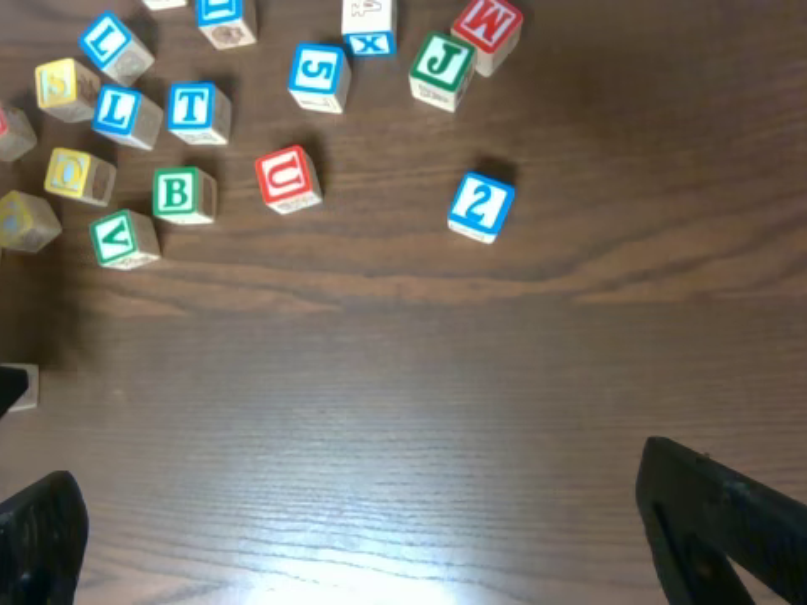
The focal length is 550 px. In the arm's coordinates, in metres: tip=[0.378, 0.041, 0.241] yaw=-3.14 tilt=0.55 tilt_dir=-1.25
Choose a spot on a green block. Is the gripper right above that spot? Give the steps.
Green block: pixel (441, 66)
Going straight down, the gripper lands at: (418, 393)
Offset right in the image ≈ 0.016 m
Offset up in the image ≈ 0.191 m
Image right, in the arm's axes = (cos(yaw), sin(yaw)) = (cos(-3.14), sin(-3.14)) = (-1.000, -0.002)
Image up, in the arm's axes = (-sin(yaw), cos(yaw)) = (0.002, -1.000)
Move = offset right * image right + offset up * image up = 0.016 * (-1.000, -0.002) + 0.191 * (0.002, -1.000) = (-0.016, -0.191) m
New position = tip + move = (0.378, 0.041) + (-0.016, -0.191) = (0.362, -0.150) m
Length of the move = sqrt((-0.016)^2 + (-0.191)^2) = 0.192 m
Lined up (within 0.02 m)? 0.192 >= 0.02, so no
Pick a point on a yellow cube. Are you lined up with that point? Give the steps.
Yellow cube: pixel (22, 220)
Going straight down, the gripper lands at: (418, 393)
Offset right in the image ≈ -0.262 m
Offset up in the image ≈ 0.111 m
Image right, in the arm's axes = (cos(yaw), sin(yaw)) = (cos(-3.14), sin(-3.14)) = (-1.000, -0.002)
Image up, in the arm's axes = (-sin(yaw), cos(yaw)) = (0.002, -1.000)
Move = offset right * image right + offset up * image up = -0.262 * (-1.000, -0.002) + 0.111 * (0.002, -1.000) = (0.262, -0.110) m
New position = tip + move = (0.378, 0.041) + (0.262, -0.110) = (0.640, -0.069) m
Length of the move = sqrt(0.262^2 + (-0.110)^2) = 0.284 m
Lined up (within 0.02 m)? 0.284 >= 0.02, so no
